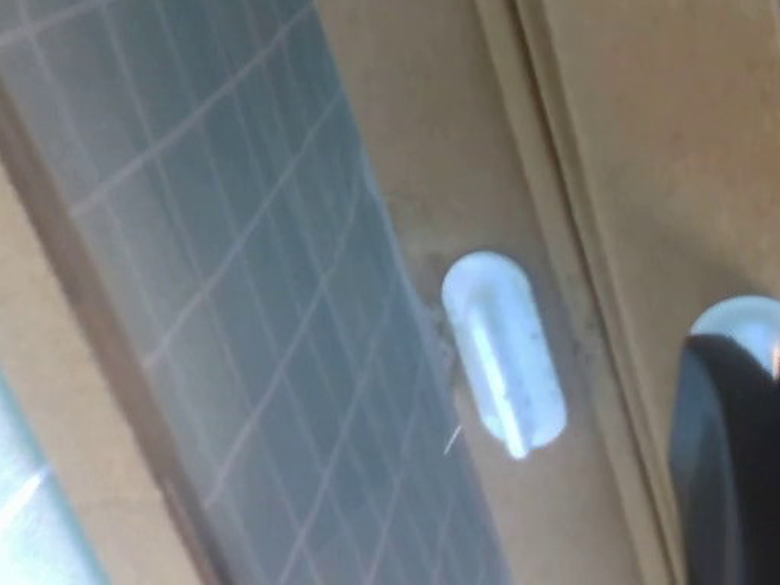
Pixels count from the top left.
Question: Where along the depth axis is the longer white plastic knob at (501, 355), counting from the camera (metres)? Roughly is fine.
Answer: roughly 0.16 meters

